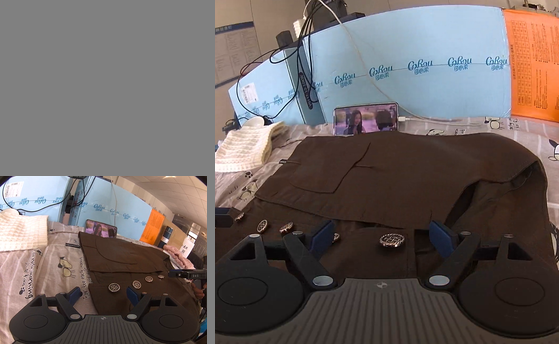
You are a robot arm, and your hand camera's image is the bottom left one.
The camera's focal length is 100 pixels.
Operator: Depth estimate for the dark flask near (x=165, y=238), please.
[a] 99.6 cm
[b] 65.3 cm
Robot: b
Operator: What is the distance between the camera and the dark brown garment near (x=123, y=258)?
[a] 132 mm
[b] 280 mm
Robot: b
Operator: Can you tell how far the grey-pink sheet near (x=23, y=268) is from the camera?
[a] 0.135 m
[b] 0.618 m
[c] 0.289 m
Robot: a
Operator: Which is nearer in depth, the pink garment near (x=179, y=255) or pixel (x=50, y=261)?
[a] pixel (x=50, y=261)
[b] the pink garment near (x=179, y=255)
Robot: a
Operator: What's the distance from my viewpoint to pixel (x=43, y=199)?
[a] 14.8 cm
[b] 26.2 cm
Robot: b
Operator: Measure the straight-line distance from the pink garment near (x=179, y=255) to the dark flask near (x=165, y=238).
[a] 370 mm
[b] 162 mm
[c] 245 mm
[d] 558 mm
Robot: c
